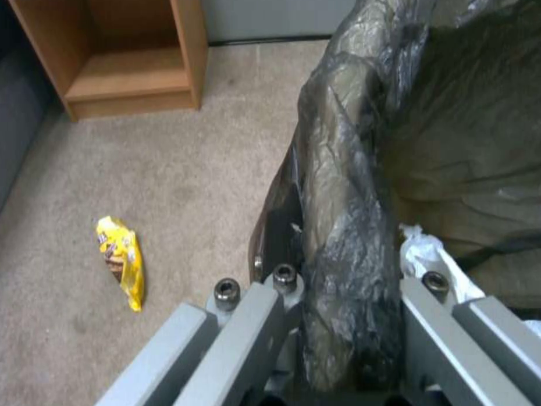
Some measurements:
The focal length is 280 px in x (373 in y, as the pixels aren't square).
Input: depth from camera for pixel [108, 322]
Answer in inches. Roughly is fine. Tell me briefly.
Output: Roughly 22 inches.
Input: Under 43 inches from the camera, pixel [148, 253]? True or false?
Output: True
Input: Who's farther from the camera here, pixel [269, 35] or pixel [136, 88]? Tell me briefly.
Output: Pixel [269, 35], by depth.
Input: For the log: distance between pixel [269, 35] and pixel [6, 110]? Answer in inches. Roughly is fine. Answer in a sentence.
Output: They're about 32 inches apart.
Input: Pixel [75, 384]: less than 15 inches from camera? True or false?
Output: False
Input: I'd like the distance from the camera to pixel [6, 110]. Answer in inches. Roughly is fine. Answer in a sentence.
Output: The camera is 29 inches from pixel [6, 110].
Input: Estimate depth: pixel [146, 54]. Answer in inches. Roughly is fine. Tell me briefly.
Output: Looks like 37 inches.
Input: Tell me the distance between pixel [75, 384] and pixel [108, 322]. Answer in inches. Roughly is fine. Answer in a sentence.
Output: They're about 3 inches apart.
